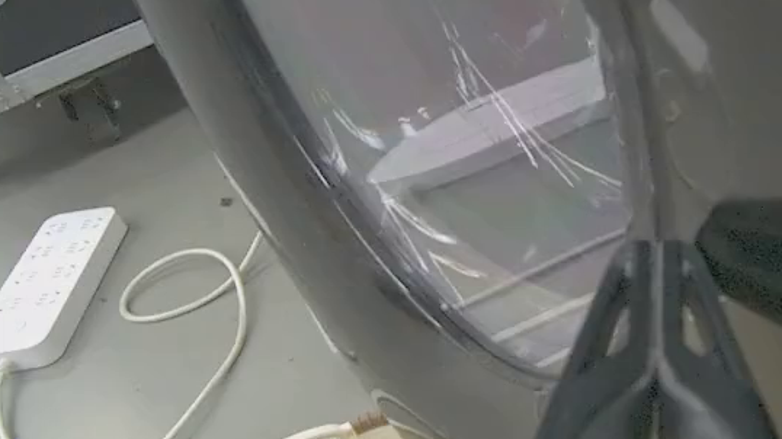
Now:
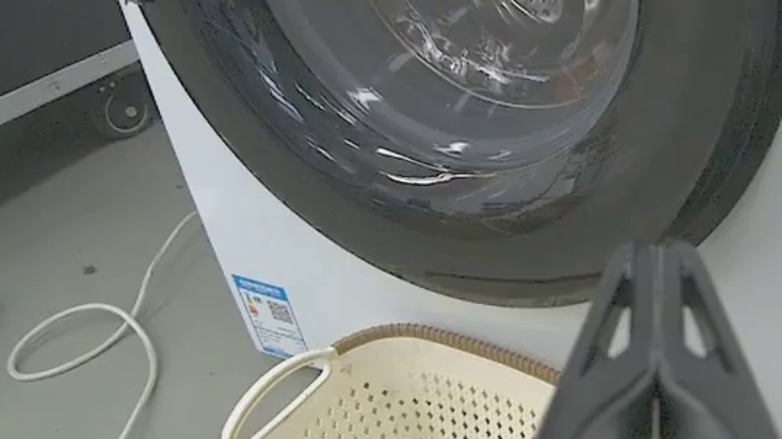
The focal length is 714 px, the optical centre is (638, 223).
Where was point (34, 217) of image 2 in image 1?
[200, 128]
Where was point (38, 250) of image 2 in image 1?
[190, 169]
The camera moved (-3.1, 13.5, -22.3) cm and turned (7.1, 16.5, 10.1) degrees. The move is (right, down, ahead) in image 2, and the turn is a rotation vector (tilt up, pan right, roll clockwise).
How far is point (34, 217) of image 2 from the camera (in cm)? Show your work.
Same point in image 1: (200, 128)
Lens distortion: too large to triangulate
Estimated depth ≈ 109.6 cm
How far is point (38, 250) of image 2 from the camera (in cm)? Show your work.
Same point in image 1: (190, 169)
Lens distortion: too large to triangulate
Estimated depth ≈ 101.8 cm
